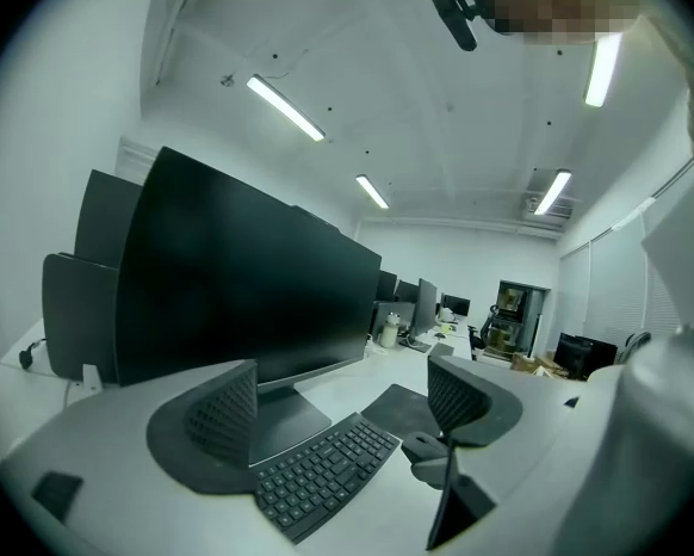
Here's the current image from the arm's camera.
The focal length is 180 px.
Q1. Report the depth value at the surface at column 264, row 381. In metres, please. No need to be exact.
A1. The surface at column 264, row 381 sits about 0.27 metres away.

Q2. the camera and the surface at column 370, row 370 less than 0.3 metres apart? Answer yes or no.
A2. No.

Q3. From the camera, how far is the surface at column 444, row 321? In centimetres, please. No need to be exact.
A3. The depth is 260 centimetres.

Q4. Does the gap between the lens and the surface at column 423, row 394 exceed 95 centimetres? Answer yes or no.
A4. No.

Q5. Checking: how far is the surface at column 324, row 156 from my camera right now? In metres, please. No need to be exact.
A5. Roughly 3.11 metres.

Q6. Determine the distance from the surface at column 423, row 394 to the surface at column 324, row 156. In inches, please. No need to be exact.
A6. Best guess: 152 inches.

